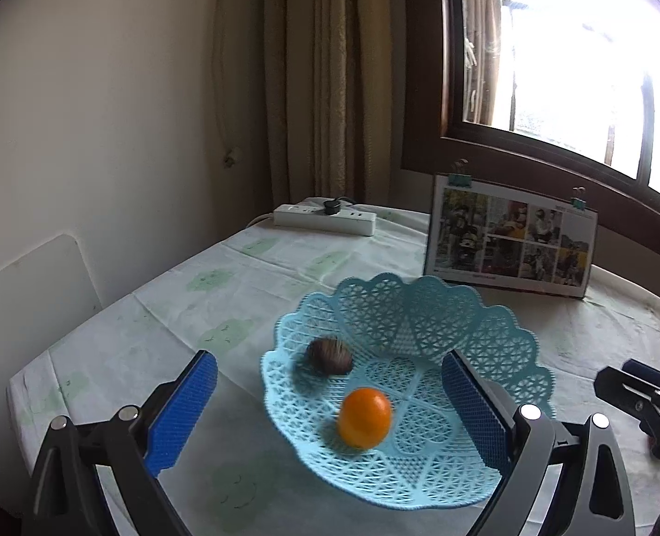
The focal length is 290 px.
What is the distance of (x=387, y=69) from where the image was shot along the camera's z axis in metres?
0.63

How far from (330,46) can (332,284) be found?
0.63 m

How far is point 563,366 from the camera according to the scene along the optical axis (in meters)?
0.22

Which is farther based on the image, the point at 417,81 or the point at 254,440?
the point at 417,81

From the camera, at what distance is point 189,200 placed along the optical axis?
0.68 m

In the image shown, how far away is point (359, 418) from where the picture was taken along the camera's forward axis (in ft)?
0.54

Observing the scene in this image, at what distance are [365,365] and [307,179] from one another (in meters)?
0.68

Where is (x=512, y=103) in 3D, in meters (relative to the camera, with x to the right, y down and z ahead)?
(0.632, -0.572, 0.711)

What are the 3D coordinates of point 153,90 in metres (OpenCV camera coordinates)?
(-0.410, -0.417, 0.473)

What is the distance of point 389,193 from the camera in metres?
0.88

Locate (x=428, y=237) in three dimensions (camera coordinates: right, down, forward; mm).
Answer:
(132, -41, 365)

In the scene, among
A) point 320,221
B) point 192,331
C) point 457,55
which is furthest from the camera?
point 457,55

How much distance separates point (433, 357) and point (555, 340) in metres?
0.18

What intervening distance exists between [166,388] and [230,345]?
0.20 meters

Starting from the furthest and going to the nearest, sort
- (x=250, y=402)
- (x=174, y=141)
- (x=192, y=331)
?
1. (x=174, y=141)
2. (x=192, y=331)
3. (x=250, y=402)

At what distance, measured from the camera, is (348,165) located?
756 mm

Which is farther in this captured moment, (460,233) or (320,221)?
(320,221)

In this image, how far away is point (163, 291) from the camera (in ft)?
1.11

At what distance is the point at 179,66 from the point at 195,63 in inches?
1.96

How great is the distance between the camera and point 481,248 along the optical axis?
351 millimetres

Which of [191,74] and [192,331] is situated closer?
[192,331]

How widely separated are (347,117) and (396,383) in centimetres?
68.3

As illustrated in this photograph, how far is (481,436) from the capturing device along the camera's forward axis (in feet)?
0.23
